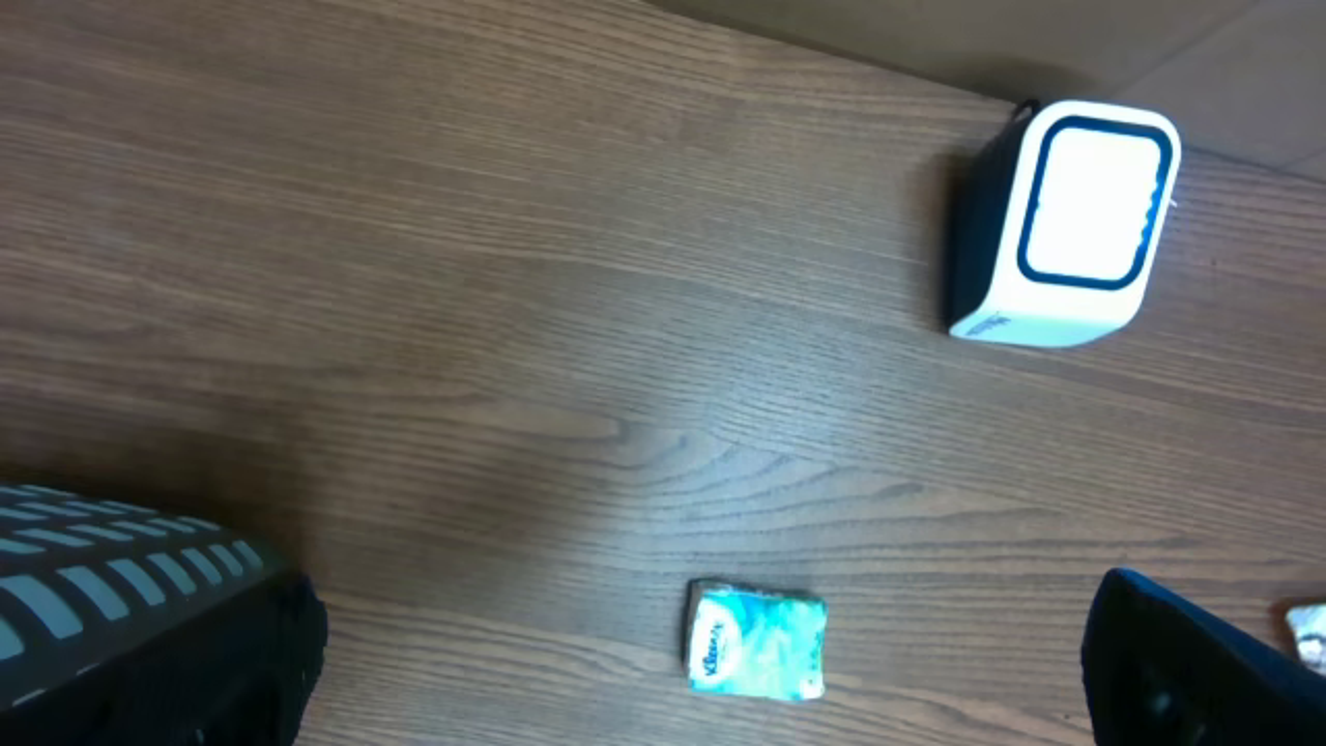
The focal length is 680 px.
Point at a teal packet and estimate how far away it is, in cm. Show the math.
Pixel: (757, 628)
Endpoints: (689, 636), (821, 646)
Size in the image = √((821 − 689)² + (646 − 636)²) = 132 px
Actual size ≈ 7.2 cm
Depth = focal length × actual size / size in the image = 680 × 7.2 / 132 = 37.1 cm
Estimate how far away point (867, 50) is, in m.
0.42
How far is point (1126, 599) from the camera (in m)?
0.07
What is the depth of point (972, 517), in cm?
40.8
